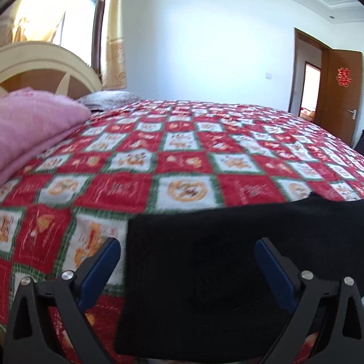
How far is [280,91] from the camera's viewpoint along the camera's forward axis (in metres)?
2.025

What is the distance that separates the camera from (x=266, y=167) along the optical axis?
12.11 inches

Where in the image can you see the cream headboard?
(29,64)

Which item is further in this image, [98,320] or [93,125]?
[93,125]

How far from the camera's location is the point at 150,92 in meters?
2.113

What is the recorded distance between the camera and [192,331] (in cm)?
8.8

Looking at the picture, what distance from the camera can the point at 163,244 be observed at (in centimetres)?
14.8

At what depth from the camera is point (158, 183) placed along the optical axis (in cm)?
24.6

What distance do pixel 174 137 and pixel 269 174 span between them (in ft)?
0.854

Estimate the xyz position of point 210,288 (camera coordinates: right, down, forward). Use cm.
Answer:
(2.2, 8.5, 11.7)

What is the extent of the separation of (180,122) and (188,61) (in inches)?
76.57

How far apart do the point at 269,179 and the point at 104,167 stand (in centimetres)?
28.6

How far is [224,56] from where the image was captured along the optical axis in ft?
6.028

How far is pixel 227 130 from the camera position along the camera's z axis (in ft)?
1.714

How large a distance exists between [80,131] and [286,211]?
0.621 meters

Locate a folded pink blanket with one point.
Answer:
(15, 129)

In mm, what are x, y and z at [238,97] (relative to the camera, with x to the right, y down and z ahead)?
(803, -1218, 2146)

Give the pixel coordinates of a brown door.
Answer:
[342, 92]

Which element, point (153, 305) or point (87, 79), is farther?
point (87, 79)

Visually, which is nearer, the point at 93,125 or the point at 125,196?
the point at 125,196
